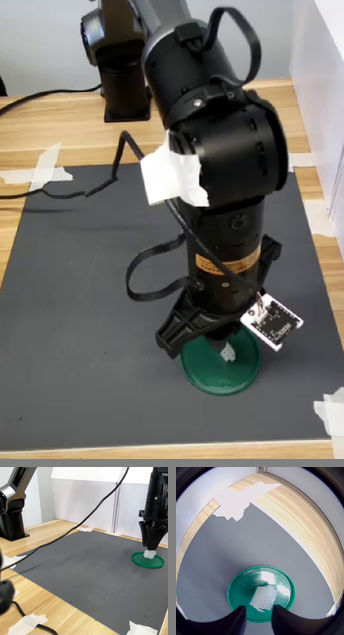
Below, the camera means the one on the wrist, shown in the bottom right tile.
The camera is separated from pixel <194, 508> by 96 mm.
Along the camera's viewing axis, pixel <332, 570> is 121 mm out.
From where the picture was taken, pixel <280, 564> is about 117 mm away.
